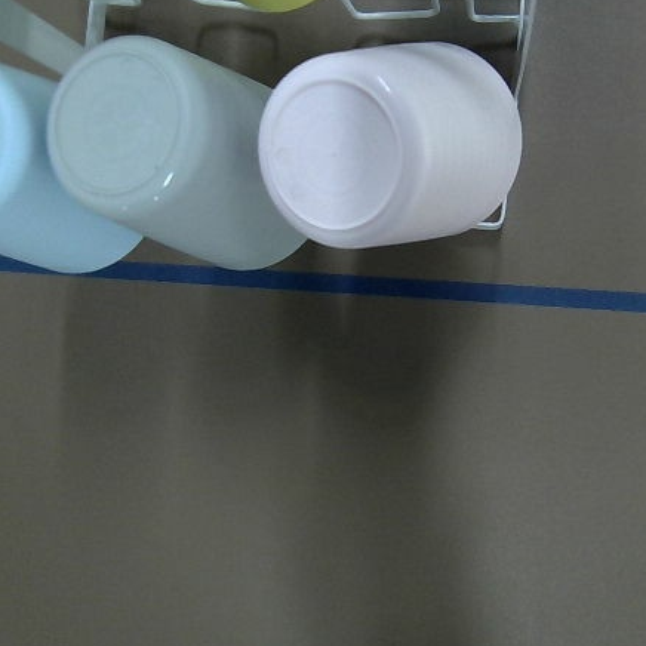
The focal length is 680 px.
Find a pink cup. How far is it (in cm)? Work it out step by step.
Position in the image: (387, 144)
Opposite edges: (377, 48), (403, 243)
Apparent size = √((403 − 377)² + (243 − 48)²) = 197 px
True size ≈ 5.9 cm
Distance = focal length × true size / apparent size = 680 × 5.9 / 197 = 20.4 cm
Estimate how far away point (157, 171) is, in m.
0.20
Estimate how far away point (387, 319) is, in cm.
35.8
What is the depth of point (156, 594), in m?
0.37
